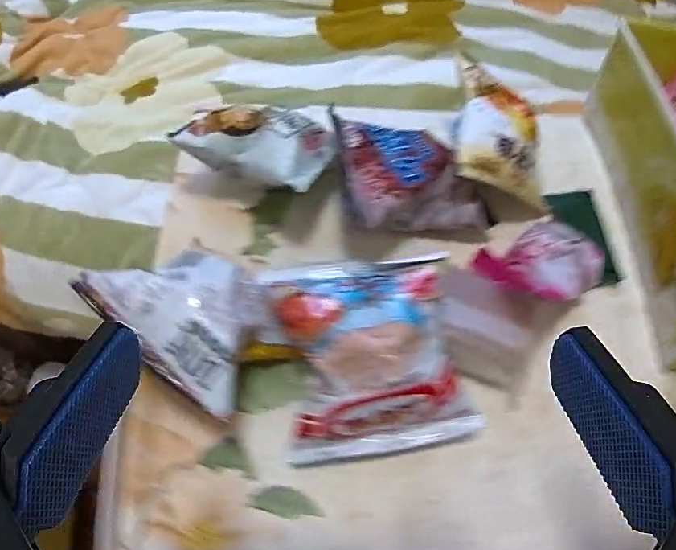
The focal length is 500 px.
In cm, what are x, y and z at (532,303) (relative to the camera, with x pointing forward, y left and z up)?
(35.1, -14.5, -2.5)

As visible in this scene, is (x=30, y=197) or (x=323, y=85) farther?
(x=323, y=85)

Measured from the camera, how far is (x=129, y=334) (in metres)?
0.108

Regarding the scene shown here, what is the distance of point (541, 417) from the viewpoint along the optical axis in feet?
1.078

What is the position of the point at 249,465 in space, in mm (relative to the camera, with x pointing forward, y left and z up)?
(307, 58, -128)

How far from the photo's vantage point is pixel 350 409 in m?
0.281

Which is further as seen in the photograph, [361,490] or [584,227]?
[584,227]

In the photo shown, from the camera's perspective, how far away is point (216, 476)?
0.302m

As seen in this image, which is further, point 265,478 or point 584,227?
point 584,227

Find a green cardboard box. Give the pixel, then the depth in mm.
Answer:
(662, 196), 338 mm

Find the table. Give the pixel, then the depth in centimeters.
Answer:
(429, 534), 29.0 centimeters

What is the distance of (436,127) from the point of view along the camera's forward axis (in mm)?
459

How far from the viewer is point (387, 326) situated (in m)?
0.280

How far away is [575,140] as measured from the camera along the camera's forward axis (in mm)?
460

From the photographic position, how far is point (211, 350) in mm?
264

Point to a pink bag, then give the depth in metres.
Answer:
[542, 256], 0.329 metres

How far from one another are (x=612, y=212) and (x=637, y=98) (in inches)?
4.40

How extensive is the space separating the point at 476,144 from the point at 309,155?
125 millimetres

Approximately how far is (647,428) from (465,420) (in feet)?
0.784

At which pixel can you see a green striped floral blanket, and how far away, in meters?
(188, 3), 0.807 meters

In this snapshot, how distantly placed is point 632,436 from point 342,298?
0.227 m
